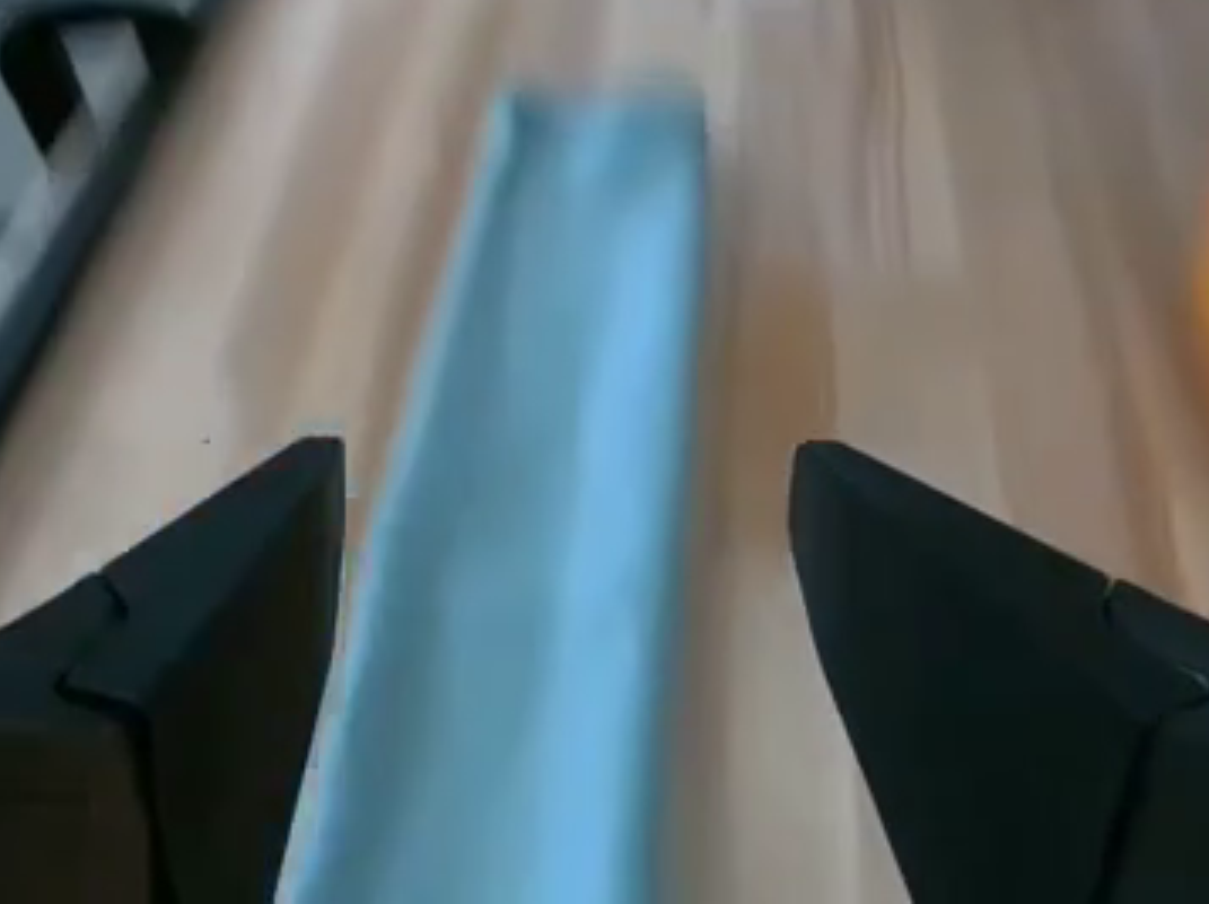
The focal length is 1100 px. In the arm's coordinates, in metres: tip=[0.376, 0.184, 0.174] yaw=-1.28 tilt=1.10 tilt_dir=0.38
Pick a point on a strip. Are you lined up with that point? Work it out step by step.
Strip: pixel (567, 431)
Going straight down, the gripper lands: below the picture
Gap right in the picture ~ -0.017 m
Gap up in the picture ~ 0.140 m
Picture right, in the arm's axes = (cos(yaw), sin(yaw)) = (cos(-1.28), sin(-1.28)) = (0.287, -0.958)
Picture up, in the arm's axes = (-sin(yaw), cos(yaw)) = (0.958, 0.287)
Move = gap right * picture right + gap up * picture up = -0.017 * (0.287, -0.958) + 0.140 * (0.958, 0.287) = (0.129, 0.056) m
New position = tip + move = (0.376, 0.184) + (0.129, 0.056) = (0.505, 0.240) m
Distance to move = sqrt(0.129**2 + 0.056**2) = 0.141 m
Lined up (within 0.02 m)? 0.141 >= 0.02, so no
